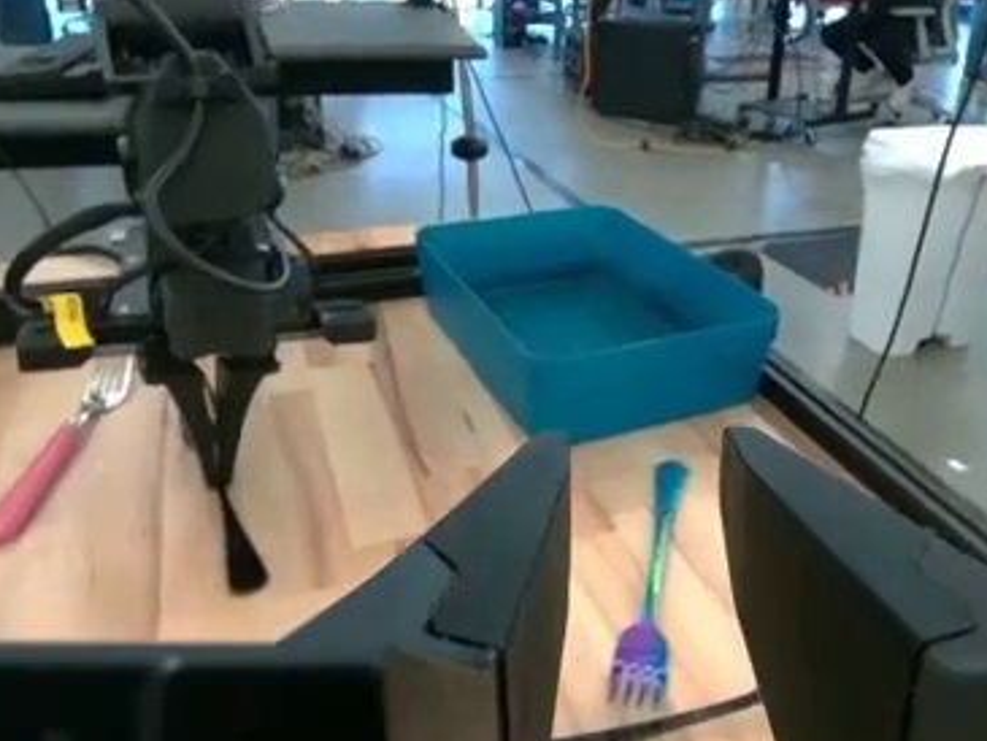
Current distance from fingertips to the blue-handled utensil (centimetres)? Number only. 32
